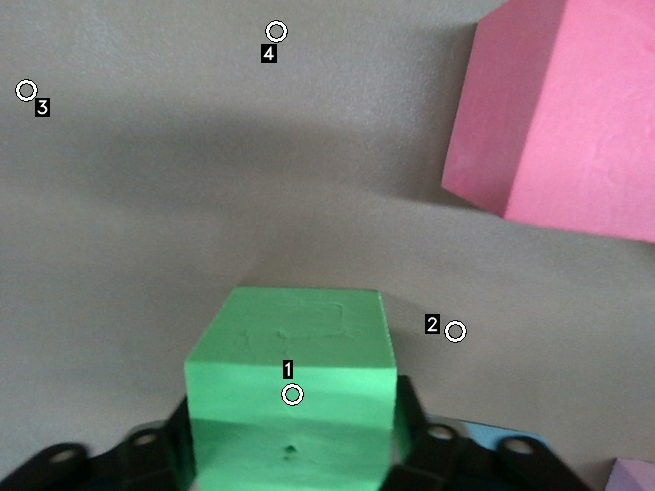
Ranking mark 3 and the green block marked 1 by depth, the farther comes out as mark 3.
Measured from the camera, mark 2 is 17.1 centimeters away.
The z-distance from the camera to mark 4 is 13.9 centimeters.
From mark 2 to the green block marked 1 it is 8.8 centimeters.
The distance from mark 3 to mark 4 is 9.7 centimeters.
